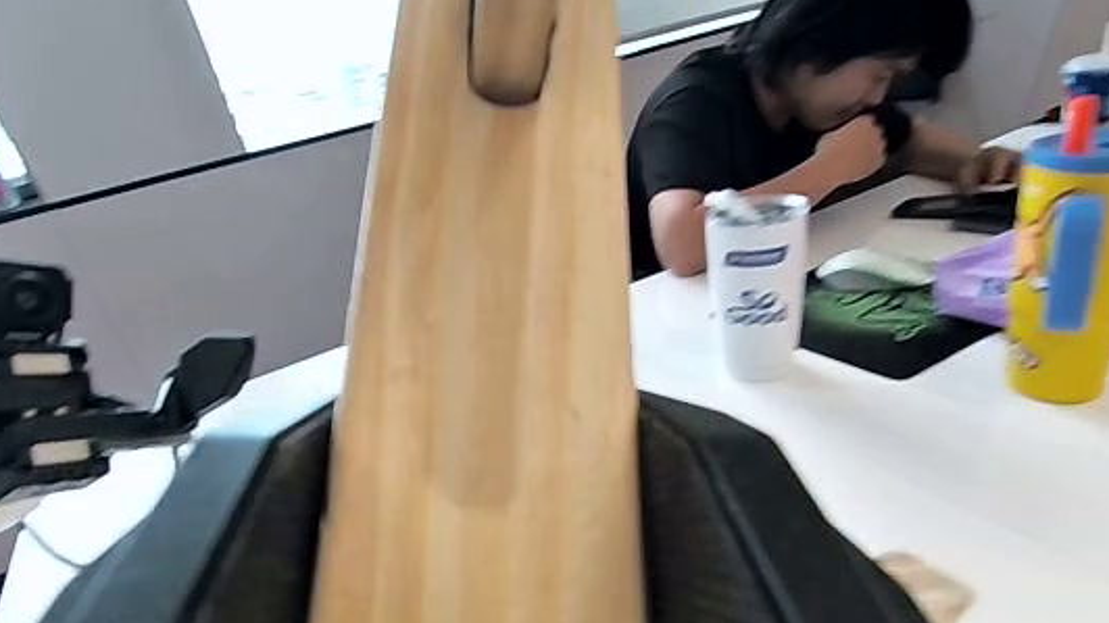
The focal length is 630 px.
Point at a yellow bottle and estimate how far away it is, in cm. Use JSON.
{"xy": [1068, 226], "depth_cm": 44.3}
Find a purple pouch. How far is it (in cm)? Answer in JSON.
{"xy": [976, 276], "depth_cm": 62.6}
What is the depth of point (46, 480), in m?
0.291
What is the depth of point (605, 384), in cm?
8.5
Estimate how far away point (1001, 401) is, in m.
0.540
